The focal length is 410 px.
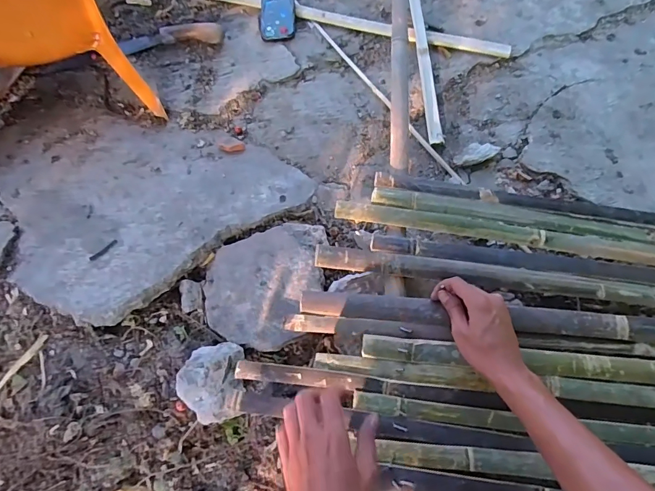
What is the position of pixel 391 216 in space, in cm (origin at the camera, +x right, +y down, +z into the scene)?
(10.1, -4.6, 63.7)

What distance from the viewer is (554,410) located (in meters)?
0.424

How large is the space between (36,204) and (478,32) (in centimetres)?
101.0

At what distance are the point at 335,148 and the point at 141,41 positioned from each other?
1.902ft

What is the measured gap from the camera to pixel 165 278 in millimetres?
654

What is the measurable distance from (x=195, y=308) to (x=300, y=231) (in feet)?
0.696

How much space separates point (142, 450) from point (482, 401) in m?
0.477

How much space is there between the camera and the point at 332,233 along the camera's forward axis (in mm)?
715

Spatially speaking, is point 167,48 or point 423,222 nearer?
point 423,222

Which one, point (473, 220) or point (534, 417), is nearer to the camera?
point (534, 417)

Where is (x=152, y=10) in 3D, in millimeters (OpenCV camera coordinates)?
(-454, -615, 1066)

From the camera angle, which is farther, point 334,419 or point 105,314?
point 105,314

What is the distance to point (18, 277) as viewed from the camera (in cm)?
65.6

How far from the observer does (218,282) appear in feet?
2.234

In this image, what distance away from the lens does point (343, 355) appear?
0.566 meters

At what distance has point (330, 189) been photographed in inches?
30.37

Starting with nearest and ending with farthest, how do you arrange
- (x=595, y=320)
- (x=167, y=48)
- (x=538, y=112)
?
(x=595, y=320)
(x=538, y=112)
(x=167, y=48)

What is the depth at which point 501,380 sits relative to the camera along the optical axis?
469 mm

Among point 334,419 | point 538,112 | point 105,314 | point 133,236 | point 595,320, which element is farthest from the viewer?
point 538,112

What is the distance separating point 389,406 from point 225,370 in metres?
0.232

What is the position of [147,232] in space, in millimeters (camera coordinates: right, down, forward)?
(-304, -22, 702)

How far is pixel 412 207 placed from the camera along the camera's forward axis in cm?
63.8

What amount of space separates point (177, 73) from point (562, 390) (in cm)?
98.3
